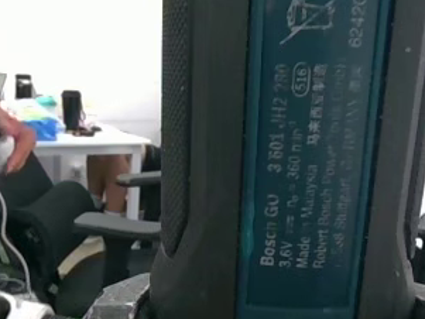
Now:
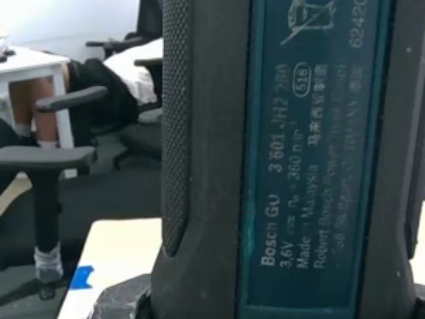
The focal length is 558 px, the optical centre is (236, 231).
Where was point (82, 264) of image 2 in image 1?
out of view
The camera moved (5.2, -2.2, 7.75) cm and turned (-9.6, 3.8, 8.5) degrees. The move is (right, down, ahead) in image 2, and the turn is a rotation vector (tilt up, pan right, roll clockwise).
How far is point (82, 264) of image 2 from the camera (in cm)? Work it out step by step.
Same point in image 1: out of view, so can't triangulate
Depth ≈ 53.9 cm
